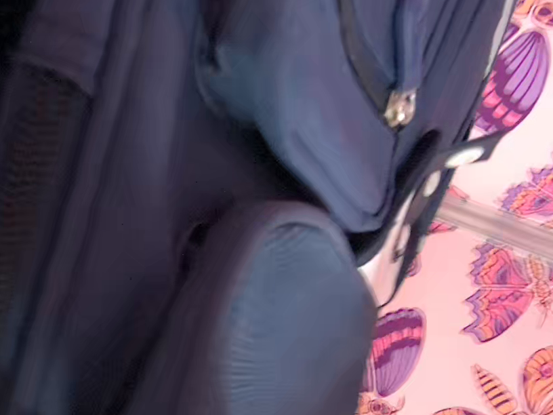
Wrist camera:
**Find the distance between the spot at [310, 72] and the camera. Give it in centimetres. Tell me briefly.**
The distance between the lens and the spot at [310, 72] is 11.1 centimetres.

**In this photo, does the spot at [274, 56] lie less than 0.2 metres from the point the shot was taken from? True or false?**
True.

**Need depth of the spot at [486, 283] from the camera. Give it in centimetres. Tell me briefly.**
In camera coordinates, the spot at [486, 283] has a depth of 82.3 centimetres.

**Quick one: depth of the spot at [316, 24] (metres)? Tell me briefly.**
The spot at [316, 24] appears at a camera distance of 0.109 metres.

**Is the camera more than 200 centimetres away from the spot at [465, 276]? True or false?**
False.

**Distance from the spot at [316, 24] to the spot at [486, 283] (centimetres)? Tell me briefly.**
Between the spot at [486, 283] and the spot at [316, 24], the distance is 79.7 centimetres.

